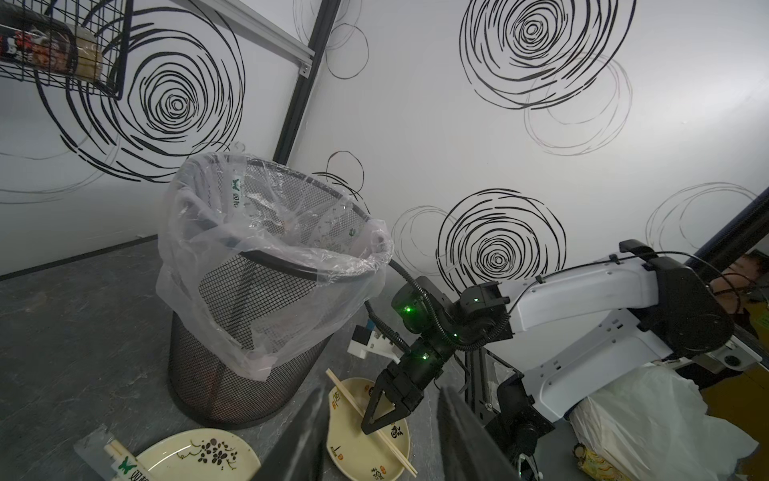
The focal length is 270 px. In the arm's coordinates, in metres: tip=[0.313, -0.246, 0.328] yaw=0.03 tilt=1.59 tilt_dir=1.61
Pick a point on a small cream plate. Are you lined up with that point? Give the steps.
Small cream plate: at (201, 455)
Where the gripper would land, going straight down: below the image
Offset right in the image ≈ -0.075 m
Offset up in the image ≈ 0.117 m
Image right, in the arm's axes = (cos(yaw), sin(yaw)) = (cos(0.03), sin(0.03)) = (1.000, 0.030)
Image up, in the arm's axes = (-sin(yaw), cos(yaw)) = (-0.030, 1.000)
Move = offset right × image right + offset up × image up = -0.075 × (1.000, 0.030) + 0.117 × (-0.030, 1.000) = (-0.079, 0.115) m
Goal = tip + move = (0.313, -0.246) + (-0.079, 0.115) = (0.234, -0.131) m
Length of the move = √((-0.079)² + 0.115²) = 0.140 m
Lined up (within 0.02 m)? 0.140 ≥ 0.02, so no
